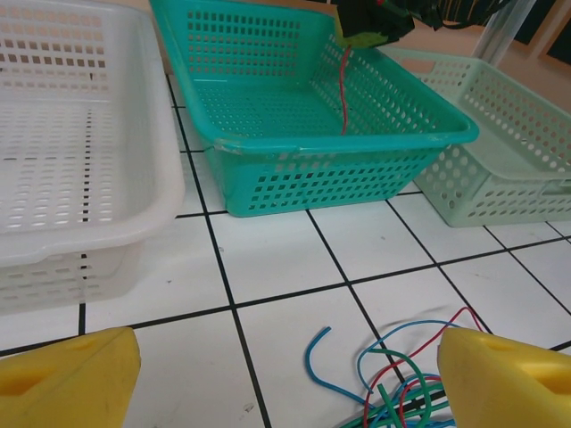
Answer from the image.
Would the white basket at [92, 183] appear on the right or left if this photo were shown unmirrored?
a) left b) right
a)
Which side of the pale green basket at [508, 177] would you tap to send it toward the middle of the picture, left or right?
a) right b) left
a)
